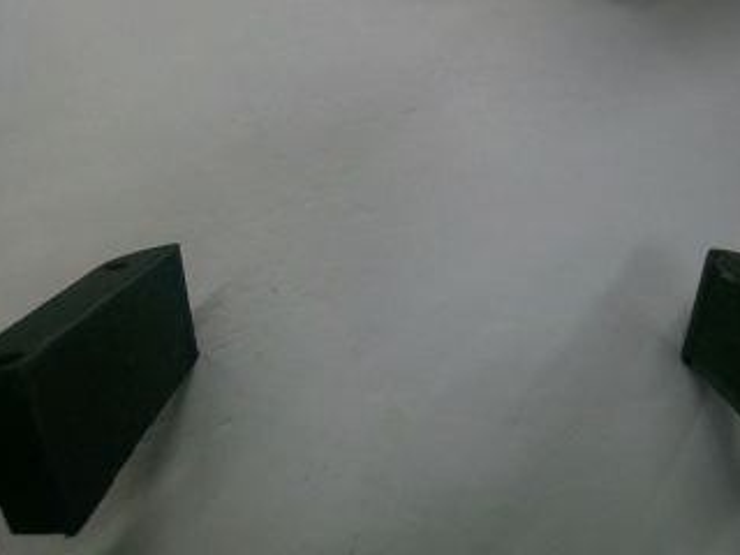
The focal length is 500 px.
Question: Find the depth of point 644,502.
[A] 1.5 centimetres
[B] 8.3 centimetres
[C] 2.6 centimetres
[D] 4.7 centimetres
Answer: B

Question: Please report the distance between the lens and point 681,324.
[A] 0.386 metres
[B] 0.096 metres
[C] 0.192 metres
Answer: B

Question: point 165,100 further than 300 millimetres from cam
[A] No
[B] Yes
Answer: A

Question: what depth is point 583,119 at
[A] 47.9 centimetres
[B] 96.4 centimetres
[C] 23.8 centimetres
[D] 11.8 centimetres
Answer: D

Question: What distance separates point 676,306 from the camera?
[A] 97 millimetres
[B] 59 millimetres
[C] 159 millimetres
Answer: A

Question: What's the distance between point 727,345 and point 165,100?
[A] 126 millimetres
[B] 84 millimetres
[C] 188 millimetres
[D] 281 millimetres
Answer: A

